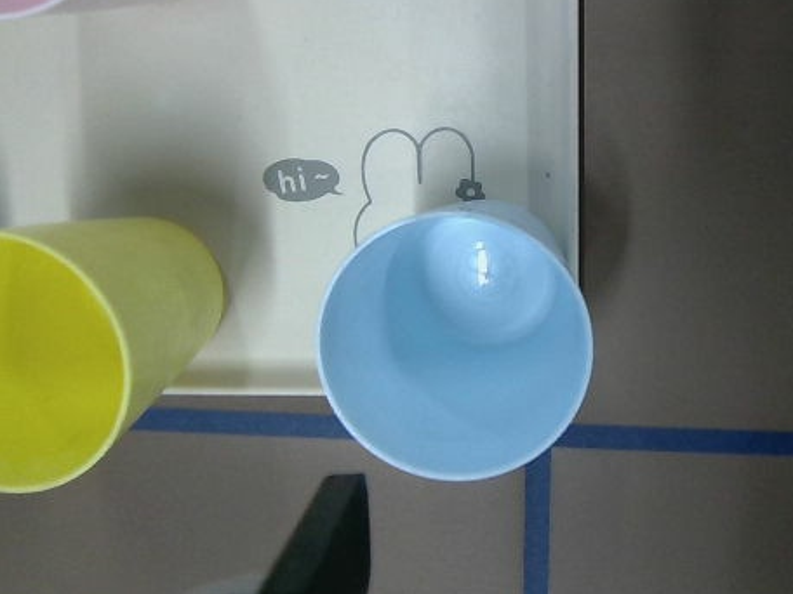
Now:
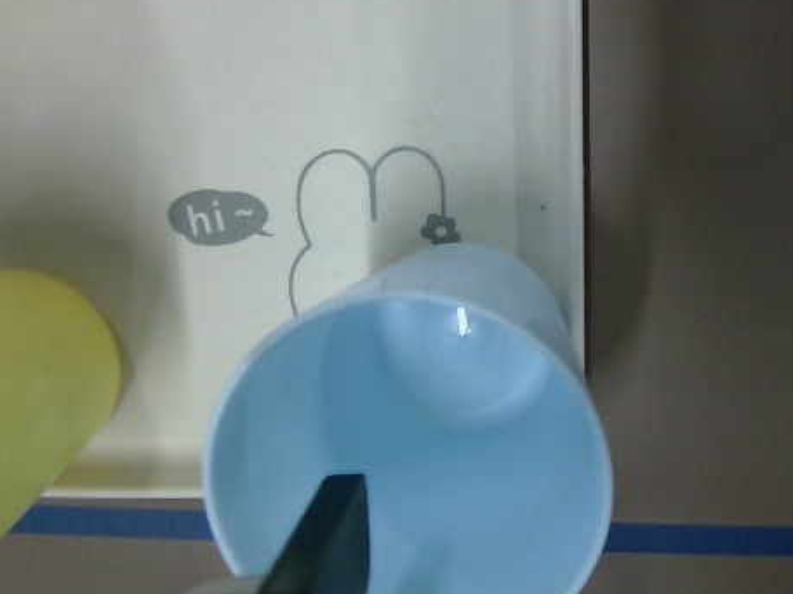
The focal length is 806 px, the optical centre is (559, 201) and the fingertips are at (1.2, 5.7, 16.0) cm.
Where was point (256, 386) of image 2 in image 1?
[347, 285]
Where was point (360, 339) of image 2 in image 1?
[410, 270]
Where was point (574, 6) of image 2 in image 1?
[572, 23]
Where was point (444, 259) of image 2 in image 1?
[474, 206]
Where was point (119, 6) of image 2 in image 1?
[232, 20]
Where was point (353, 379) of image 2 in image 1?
[406, 298]
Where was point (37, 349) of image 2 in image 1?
[174, 271]
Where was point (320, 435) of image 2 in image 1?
[384, 334]
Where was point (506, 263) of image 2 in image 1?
[521, 212]
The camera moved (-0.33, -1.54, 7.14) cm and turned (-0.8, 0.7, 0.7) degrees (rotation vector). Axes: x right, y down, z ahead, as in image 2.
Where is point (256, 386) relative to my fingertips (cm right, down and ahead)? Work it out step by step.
Match in image 1: (347, 285)
Lens distortion: small
Without the rotation = (347, 285) rotated by (0.8, -0.7, -0.7) degrees = (338, 277)
Shift in y = 277 − 386 = -109 px
Pixels from centre = 277 − 201 = 76 px
Depth = (focal length × move down − pixels from centre × move ahead) / shift = (806 × (-1.54) − 76 × 7.14) / (-109) = (-1241.24 − 542.64) / (-109) = -1783.88 / (-109) = 16.4 cm
Right of the camera = (x − centre x) × depth / focal length = (256 − 559) × 16.4 / 806 = -6.2 cm
Down from the camera = (y − centre y) × depth / focal length = (386 − 201) × 16.4 / 806 = 3.8 cm
Offset = (right, down, depth) − fingertips = (-6.2, 3.8, 16.4) − (1.2, 5.7, 16.0) = (-7.4, -1.9, 0.4) cm
If I closed now, would that point be between the fingertips? no
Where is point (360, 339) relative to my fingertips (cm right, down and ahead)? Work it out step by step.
Match in image 1: (410, 270)
Lens distortion: small
Without the rotation = (410, 270) rotated by (0.8, -0.7, -0.7) degrees = (401, 261)
Shift in y = 261 − 339 = -78 px
Pixels from centre = 261 − 201 = 60 px
Depth = (focal length × move down − pixels from centre × move ahead) / shift = (806 × (-1.54) − 60 × 7.14) / (-78) = (-1241.24 − 428.4) / (-78) = -1669.64 / (-78) = 21.4 cm
Right of the camera = (x − centre x) × depth / focal length = (360 − 559) × 21.4 / 806 = -5.3 cm
Down from the camera = (y − centre y) × depth / focal length = (339 − 201) × 21.4 / 806 = 3.7 cm
Offset = (right, down, depth) − fingertips = (-5.3, 3.7, 21.4) − (1.2, 5.7, 16.0) = (-6.5, -2.0, 5.4) cm
If I closed now, would that point be between the fingertips? no
